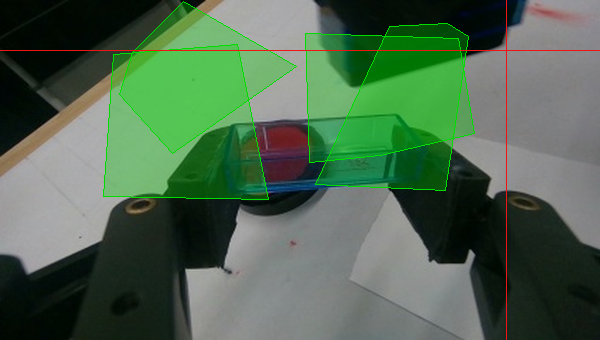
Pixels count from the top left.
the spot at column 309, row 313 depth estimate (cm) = 14
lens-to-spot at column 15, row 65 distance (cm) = 120
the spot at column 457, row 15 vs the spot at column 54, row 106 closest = spot at column 457, row 15
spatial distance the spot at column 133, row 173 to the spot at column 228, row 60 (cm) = 15
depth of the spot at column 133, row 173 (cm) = 25
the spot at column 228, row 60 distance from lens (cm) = 32
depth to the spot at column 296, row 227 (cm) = 17
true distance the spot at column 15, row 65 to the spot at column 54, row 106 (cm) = 19
